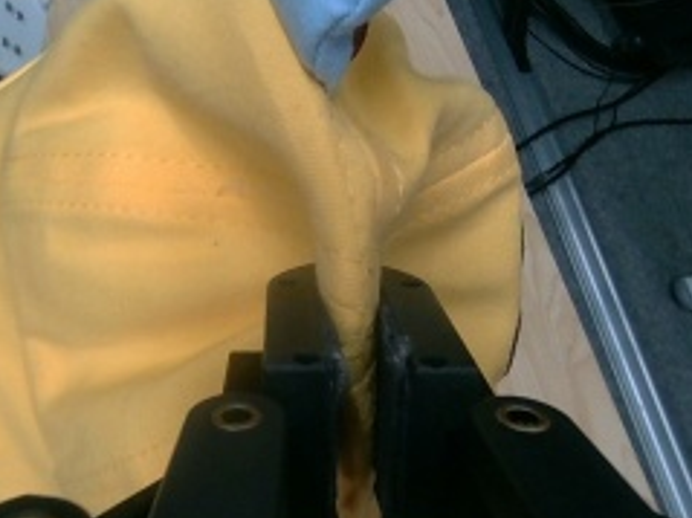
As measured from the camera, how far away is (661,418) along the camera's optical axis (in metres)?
1.285

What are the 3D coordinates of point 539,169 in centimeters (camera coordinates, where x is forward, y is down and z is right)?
(140.4, -19.0, 40.9)

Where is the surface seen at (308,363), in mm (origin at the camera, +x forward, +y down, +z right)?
(82, 14, -5)

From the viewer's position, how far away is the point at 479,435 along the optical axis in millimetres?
73

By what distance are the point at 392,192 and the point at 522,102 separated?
1450mm

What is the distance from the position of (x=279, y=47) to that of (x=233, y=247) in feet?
0.159

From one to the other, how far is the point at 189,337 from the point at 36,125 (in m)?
0.060

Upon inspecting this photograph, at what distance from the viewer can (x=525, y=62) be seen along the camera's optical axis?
58.96 inches

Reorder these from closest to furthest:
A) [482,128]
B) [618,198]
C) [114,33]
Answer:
[114,33] → [482,128] → [618,198]

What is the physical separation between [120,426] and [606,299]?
52.88 inches

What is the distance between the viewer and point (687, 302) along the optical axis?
1387mm

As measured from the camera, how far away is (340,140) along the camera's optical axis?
0.091 m

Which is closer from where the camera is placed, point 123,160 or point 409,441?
point 409,441

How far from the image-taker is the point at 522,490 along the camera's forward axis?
2.51 inches

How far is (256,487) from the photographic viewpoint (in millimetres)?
61

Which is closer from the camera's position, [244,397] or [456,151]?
[244,397]

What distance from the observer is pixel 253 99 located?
0.095 metres

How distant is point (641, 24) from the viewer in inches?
54.57

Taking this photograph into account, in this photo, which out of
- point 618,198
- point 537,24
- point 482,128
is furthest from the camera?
point 537,24

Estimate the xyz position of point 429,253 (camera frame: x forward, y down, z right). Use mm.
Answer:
(150, -1, 19)

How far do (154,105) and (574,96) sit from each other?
153.9 centimetres

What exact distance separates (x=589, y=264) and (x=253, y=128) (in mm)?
1358

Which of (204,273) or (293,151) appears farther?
(204,273)
